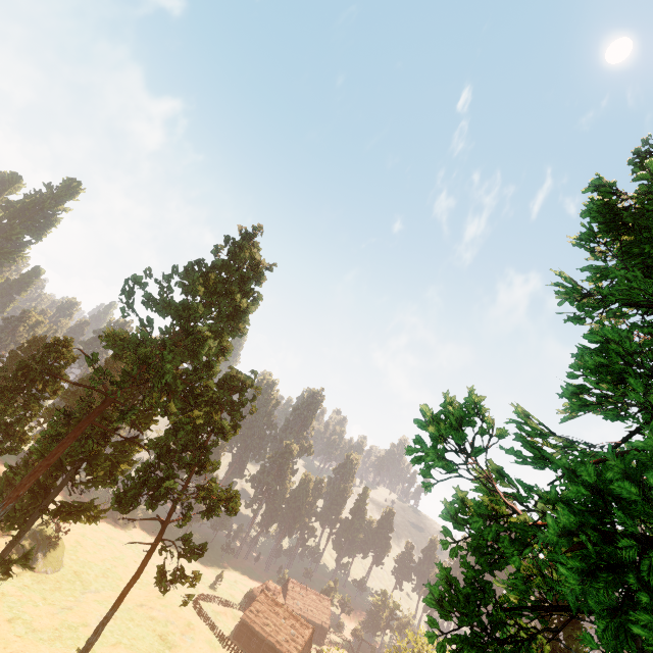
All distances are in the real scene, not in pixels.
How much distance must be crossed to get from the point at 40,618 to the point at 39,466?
88.4 feet

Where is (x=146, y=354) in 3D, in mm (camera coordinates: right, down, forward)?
(-14608, 2276, 26484)

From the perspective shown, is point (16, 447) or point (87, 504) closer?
point (87, 504)

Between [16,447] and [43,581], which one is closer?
[16,447]

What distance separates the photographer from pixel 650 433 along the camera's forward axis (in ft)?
7.34

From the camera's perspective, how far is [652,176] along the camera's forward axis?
16.9 ft

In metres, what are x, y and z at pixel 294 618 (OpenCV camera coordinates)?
(-6.13, 55.79, 62.31)

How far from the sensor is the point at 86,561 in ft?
180

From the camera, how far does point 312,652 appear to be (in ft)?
230

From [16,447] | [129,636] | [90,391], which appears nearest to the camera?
[90,391]

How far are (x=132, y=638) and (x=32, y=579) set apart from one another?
15845mm

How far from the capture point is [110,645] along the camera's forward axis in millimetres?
39219

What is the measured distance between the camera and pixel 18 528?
1273 inches

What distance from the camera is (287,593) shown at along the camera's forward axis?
257 ft

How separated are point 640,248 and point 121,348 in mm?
36131

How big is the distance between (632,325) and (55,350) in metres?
47.3

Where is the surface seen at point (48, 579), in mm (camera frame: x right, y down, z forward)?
(-38853, 35288, 45625)

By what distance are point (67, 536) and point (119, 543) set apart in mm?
12489

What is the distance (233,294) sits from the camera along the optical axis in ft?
108

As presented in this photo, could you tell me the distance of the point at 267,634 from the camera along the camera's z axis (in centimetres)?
5953

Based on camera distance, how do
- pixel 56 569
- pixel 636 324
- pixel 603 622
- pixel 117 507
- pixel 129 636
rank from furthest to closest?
pixel 56 569, pixel 129 636, pixel 117 507, pixel 636 324, pixel 603 622

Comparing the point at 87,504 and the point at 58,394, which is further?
the point at 58,394

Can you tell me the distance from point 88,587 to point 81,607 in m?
6.92
